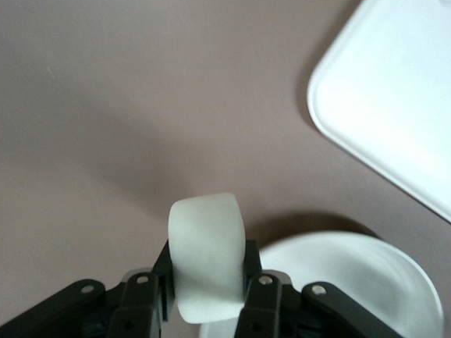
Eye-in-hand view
Question: A hand reaching in from which edge of the photo is more likely to knock the plate at pixel [353, 284], right or left?
Answer: right

Question: Would the horizontal pixel coordinate of the centre be larger than that of the plate at pixel [353, 284]?
Answer: no

Question: Would the centre of the photo get closer to the tray at pixel [415, 104] if the tray at pixel [415, 104] were nudged slightly rightward?
Answer: no

